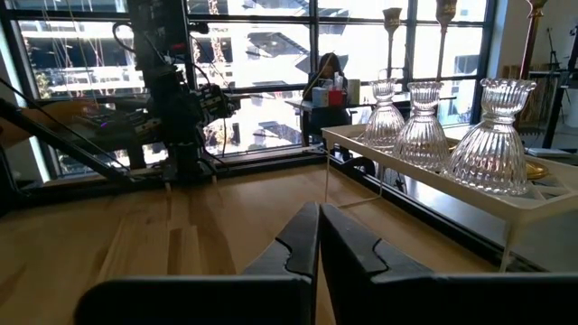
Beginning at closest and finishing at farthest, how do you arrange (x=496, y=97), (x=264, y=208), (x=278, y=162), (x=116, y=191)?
(x=496, y=97), (x=264, y=208), (x=116, y=191), (x=278, y=162)

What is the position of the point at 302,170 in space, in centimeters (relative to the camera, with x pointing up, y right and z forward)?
(-1.8, 2.2, 77.2)

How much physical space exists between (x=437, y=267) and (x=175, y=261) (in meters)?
0.356

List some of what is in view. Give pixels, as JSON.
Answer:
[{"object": "glass holders", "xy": [423, 135]}]

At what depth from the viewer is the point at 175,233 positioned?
48.5cm

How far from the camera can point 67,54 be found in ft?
9.794

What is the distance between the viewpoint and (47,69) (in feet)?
9.733

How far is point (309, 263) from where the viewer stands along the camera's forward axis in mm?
63

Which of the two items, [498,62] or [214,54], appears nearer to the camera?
[214,54]

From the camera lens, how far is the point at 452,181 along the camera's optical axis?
262 millimetres

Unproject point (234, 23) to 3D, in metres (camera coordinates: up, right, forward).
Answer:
(1.673, -0.721, 3.469)

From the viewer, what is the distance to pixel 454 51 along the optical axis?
14.628ft

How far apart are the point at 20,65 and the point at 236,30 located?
2.203 meters

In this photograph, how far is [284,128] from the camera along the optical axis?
390.2 centimetres

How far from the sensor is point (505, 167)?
0.798ft

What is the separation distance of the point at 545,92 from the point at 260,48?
426.2cm

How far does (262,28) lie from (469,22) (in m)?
3.142

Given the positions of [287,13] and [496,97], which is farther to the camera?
[287,13]
